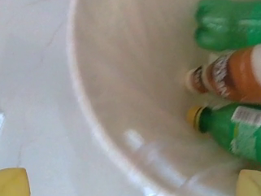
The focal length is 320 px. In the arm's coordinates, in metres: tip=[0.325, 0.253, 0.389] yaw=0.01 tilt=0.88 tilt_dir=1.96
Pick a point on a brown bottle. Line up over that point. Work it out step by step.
Brown bottle: pixel (248, 72)
Where the gripper would land: (207, 183)
Gap right in the picture ≈ 0.025 m
Gap up in the picture ≈ 0.096 m
Picture right, in the arm's axes = (cos(yaw), sin(yaw)) = (cos(0.01), sin(0.01)) = (1.000, 0.010)
Picture up, in the arm's axes = (-sin(yaw), cos(yaw)) = (-0.010, 1.000)
Move = gap right × picture right + gap up × picture up = 0.025 × (1.000, 0.010) + 0.096 × (-0.010, 1.000) = (0.024, 0.096) m
Target = tip + move = (0.325, 0.253) + (0.024, 0.096) = (0.349, 0.349) m
Length of the move = √(0.024² + 0.096²) = 0.099 m
Already lined up (within 0.02 m)? 0.099 ≥ 0.02, so no
